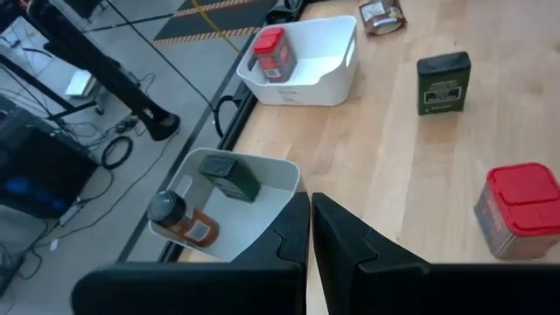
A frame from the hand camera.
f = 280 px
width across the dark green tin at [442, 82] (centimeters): 6.0
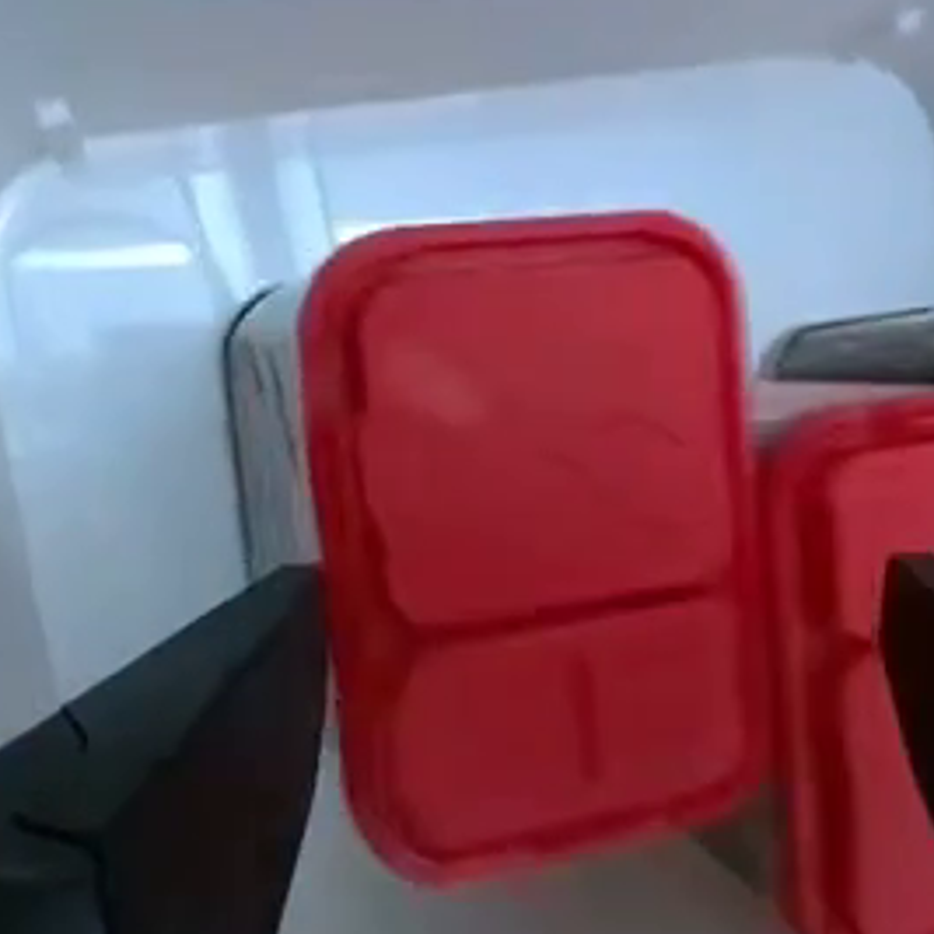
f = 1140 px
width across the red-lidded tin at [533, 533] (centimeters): 4.5
